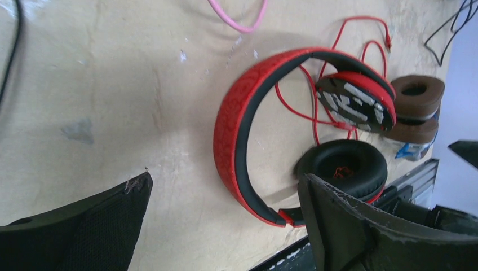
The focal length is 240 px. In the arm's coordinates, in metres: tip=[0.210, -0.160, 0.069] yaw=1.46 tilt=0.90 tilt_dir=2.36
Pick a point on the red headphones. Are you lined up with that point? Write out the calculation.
Red headphones: pixel (355, 92)
Where the gripper would land, going straight down: (185, 158)
Offset right in the image: about 0.141 m
Offset up in the image: about 0.054 m
Image right, in the arm's axes = (cos(yaw), sin(yaw)) = (cos(1.46), sin(1.46)) = (0.111, 0.994)
Image up, in the arm's axes = (-sin(yaw), cos(yaw)) = (-0.994, 0.111)
Move = offset right * image right + offset up * image up = 0.141 * (0.111, 0.994) + 0.054 * (-0.994, 0.111) = (-0.038, 0.146) m
Target = tip + move = (0.210, -0.160) + (-0.038, 0.146) = (0.172, -0.014) m
Distance to move = sqrt((-0.038)^2 + 0.146^2) = 0.151 m
Lined up (within 0.02 m)? 0.151 >= 0.02, so no
